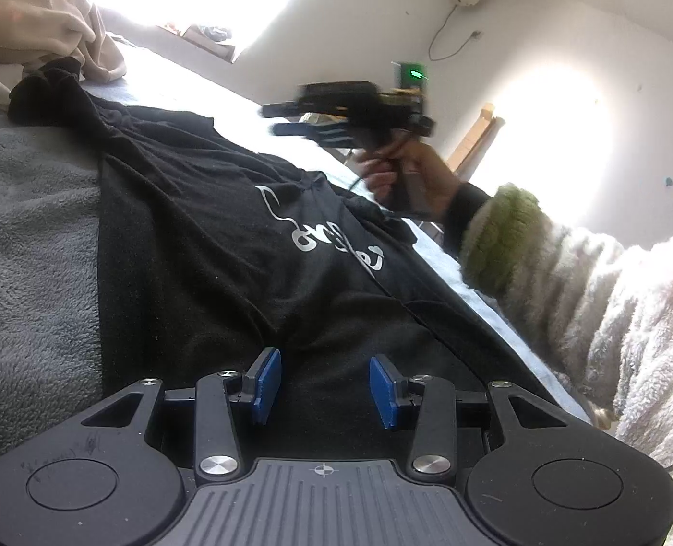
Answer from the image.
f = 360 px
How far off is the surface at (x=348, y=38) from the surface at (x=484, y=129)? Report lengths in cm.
110.6
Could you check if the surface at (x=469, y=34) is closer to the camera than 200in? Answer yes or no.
Yes.
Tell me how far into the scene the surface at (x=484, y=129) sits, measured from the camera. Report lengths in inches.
79.1
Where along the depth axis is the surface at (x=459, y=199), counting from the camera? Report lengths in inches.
14.8
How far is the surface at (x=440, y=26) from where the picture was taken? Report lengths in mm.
2359
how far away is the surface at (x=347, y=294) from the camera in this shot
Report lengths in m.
0.244
